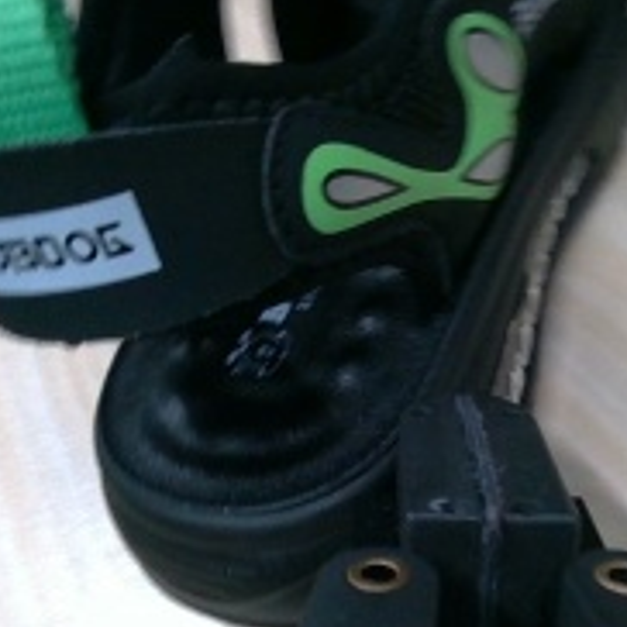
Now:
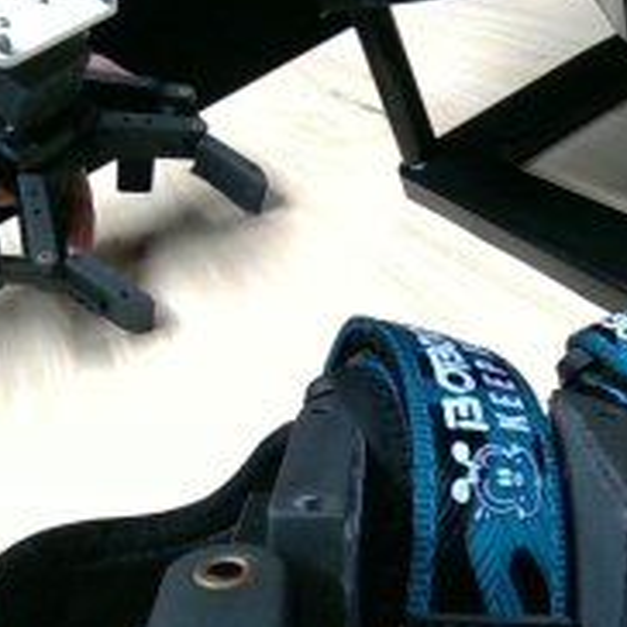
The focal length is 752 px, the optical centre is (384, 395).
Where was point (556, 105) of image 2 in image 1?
out of view
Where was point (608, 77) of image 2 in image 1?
out of view
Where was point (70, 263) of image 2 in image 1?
out of view
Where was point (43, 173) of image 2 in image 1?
out of view
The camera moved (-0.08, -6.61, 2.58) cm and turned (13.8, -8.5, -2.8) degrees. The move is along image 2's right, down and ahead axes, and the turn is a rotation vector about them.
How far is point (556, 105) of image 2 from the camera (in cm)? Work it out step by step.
Match in image 1: out of view, so can't triangulate
Depth by eye ~ 31.7 cm
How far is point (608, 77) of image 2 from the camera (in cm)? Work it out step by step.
Match in image 1: out of view, so can't triangulate
Depth by eye ~ 32.0 cm
